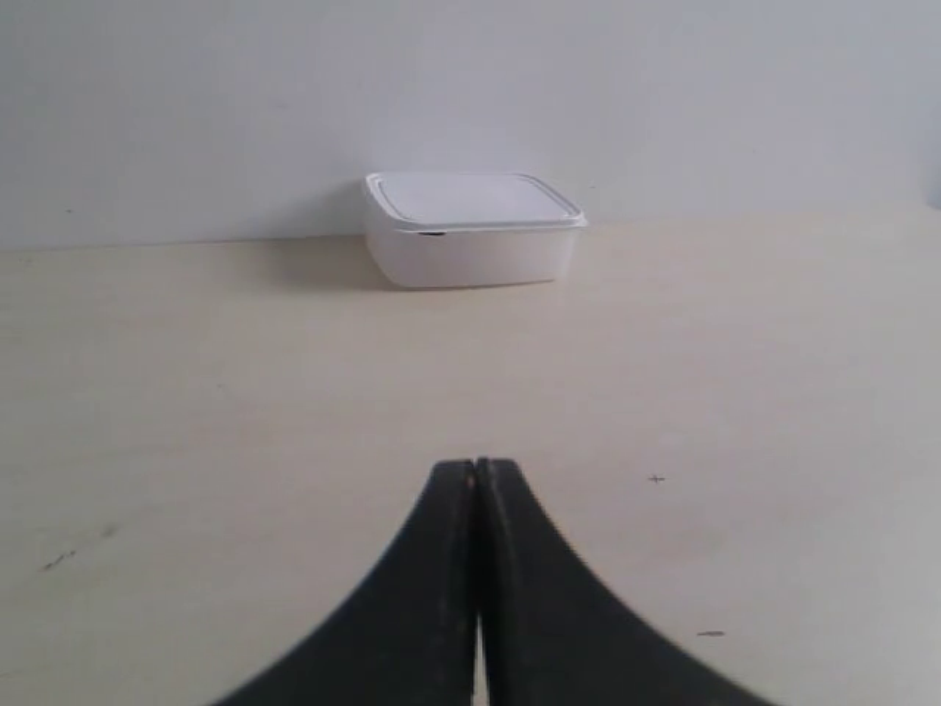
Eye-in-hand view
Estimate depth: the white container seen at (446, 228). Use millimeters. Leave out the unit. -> 586
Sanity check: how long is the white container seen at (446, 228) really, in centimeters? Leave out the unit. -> 18.5
